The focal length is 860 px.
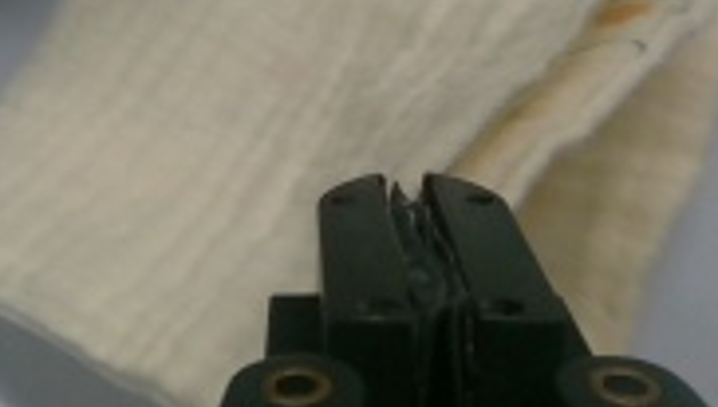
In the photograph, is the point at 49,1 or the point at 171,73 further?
the point at 49,1

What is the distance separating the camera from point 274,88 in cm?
17.6

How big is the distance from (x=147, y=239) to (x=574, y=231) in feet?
0.265

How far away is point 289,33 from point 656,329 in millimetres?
95

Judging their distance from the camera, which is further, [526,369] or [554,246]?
[554,246]

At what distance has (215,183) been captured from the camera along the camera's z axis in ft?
0.544

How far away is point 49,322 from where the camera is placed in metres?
0.147

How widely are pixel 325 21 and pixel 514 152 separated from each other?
0.220ft

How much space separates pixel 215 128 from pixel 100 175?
0.024 meters

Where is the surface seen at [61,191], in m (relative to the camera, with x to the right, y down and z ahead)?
(-0.058, -0.002, 0.166)

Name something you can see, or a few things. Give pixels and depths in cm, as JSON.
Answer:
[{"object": "cloth", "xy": [325, 61], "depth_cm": 17.7}]

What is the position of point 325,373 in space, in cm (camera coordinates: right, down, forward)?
(-0.3, 1.5, 7.4)

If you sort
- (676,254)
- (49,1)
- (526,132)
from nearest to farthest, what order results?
1. (526,132)
2. (676,254)
3. (49,1)

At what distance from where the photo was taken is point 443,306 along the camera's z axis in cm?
8.8

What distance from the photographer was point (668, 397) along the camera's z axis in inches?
2.83

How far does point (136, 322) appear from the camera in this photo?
0.143 meters

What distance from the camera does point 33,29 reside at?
0.228m

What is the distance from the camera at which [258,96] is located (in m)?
0.176
